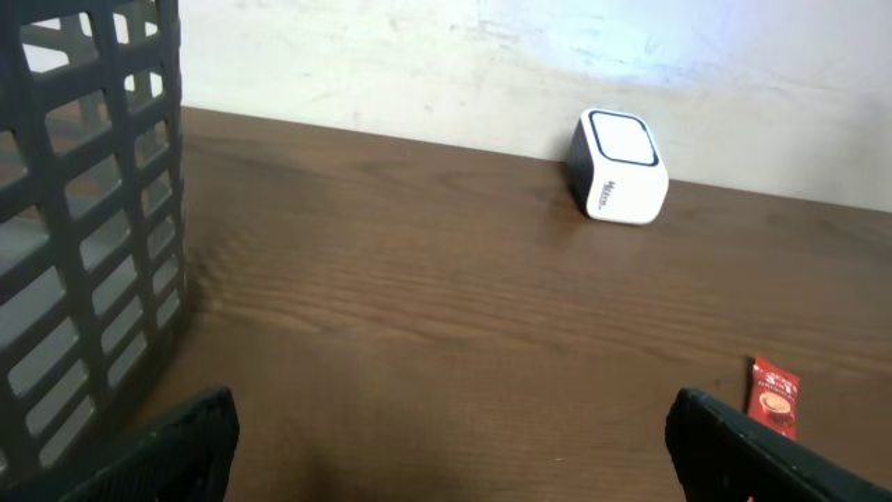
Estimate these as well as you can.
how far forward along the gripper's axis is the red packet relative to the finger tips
181 mm
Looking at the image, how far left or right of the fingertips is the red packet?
Right: 238 mm
